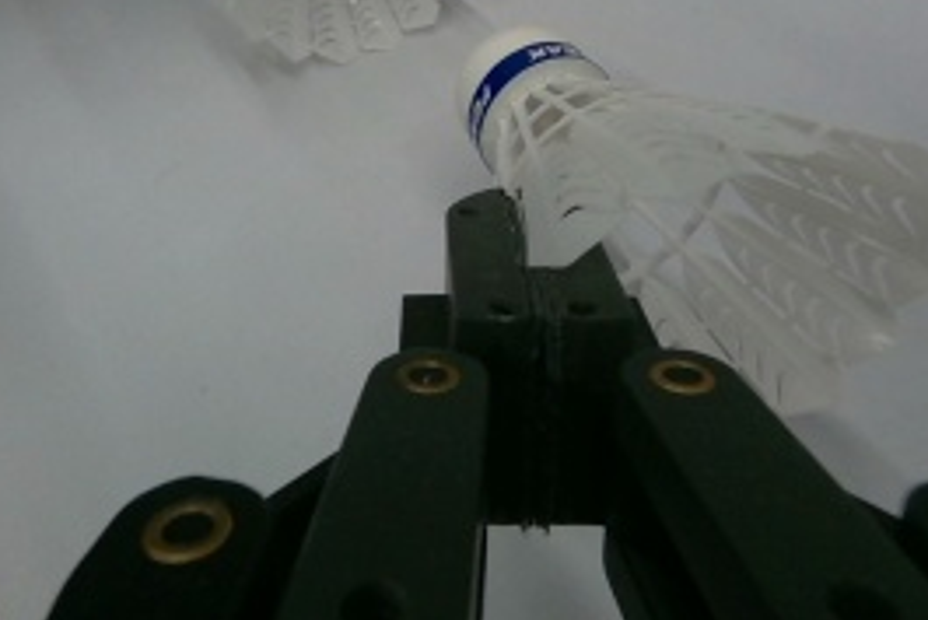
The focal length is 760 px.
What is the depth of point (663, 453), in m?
0.06
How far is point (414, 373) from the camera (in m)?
0.07
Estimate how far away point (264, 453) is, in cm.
14.8
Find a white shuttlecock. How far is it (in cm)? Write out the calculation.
Location: (765, 215)
Endpoints: (492, 167), (910, 298)
Size in the image = √((910 − 492)² + (298 − 167)²) = 438 px
Actual size ≈ 6.6 cm
Distance from the camera = focal length × actual size / size in the image = 760 × 6.6 / 438 = 11.5 cm
